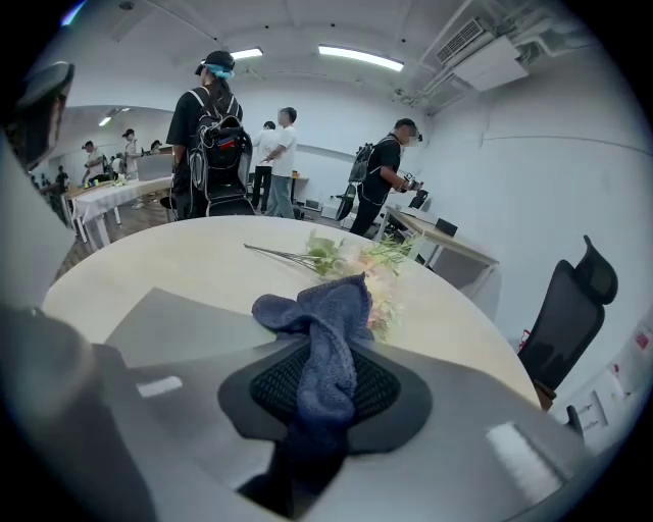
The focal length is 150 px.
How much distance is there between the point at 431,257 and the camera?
2148 millimetres

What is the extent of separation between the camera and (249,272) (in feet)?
0.84

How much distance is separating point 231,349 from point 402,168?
4.45 metres

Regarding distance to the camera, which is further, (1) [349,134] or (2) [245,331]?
(1) [349,134]

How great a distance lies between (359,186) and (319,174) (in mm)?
2686

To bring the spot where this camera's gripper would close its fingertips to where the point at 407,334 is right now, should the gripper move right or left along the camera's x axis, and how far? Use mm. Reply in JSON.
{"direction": "right", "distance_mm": 136}

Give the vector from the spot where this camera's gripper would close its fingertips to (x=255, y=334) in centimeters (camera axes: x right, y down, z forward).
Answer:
(-7.7, 3.6, 5.8)

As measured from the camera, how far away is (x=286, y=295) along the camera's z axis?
233 millimetres

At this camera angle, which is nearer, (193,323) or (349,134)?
(193,323)

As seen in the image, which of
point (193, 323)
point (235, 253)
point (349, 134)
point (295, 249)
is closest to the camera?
point (193, 323)

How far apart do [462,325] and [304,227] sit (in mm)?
496

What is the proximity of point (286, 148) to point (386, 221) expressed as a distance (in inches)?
65.84

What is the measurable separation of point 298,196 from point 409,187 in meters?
3.26

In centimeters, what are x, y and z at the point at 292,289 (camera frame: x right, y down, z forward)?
(-5.5, 4.8, 24.7)

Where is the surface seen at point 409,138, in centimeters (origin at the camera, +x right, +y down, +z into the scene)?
(80.2, -116.8, 113.3)

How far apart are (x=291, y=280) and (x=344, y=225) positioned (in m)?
3.32

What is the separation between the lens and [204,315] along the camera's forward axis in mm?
165

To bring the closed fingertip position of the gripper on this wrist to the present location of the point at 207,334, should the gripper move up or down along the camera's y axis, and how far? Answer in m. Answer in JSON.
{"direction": "down", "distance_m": 0.036}

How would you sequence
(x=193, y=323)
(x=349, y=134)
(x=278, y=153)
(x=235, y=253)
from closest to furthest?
1. (x=193, y=323)
2. (x=235, y=253)
3. (x=278, y=153)
4. (x=349, y=134)

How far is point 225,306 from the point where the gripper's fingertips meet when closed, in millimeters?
155

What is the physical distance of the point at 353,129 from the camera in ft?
9.69

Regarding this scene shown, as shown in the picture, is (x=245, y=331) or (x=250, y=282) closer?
(x=245, y=331)

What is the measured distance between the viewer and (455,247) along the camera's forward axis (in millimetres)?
1021

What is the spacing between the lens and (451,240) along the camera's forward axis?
3.370 ft

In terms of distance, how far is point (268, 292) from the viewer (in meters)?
0.23

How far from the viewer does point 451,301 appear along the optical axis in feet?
1.02

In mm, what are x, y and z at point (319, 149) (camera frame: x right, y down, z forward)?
(-142, -2726, 3304)
